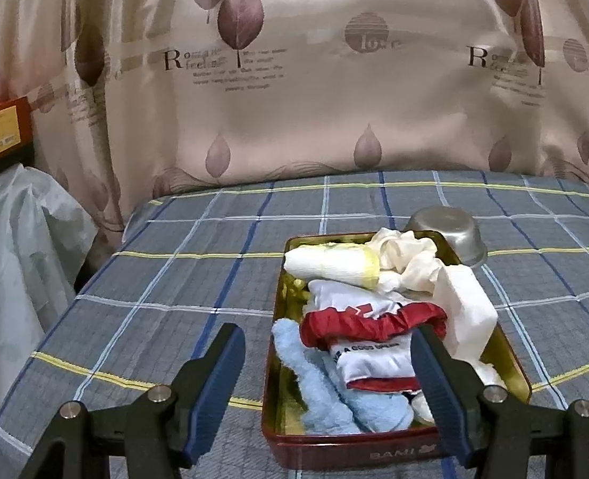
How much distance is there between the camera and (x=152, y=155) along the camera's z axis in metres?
0.626

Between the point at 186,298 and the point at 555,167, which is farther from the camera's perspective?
the point at 555,167

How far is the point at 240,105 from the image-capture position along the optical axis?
58.5cm

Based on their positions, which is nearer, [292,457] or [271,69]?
[292,457]

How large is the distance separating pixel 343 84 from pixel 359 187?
0.639 feet

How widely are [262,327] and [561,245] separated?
0.444 m

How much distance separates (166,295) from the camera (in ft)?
1.216

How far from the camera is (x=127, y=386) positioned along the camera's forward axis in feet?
0.820

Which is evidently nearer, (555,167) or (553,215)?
(553,215)

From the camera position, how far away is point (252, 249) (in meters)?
0.447

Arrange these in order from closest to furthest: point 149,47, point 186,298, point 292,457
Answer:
point 292,457 → point 186,298 → point 149,47

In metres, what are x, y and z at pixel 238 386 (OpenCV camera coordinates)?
(-0.049, 0.122, 0.252)

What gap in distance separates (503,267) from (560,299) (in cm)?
8.9

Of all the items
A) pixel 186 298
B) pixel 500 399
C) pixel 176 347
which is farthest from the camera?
pixel 186 298

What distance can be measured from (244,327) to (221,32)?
0.520m

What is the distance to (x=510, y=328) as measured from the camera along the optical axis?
0.263 meters

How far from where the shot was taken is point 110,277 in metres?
0.411

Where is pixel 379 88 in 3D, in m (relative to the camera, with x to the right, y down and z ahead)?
(0.151, -0.279, 0.543)

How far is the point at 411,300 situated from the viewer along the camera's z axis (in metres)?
0.287

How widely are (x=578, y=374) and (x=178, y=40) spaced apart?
77.7cm

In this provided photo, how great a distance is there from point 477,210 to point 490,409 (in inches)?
20.06

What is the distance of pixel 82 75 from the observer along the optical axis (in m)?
0.490

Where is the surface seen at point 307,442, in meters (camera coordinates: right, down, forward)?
(0.005, 0.117, 0.162)
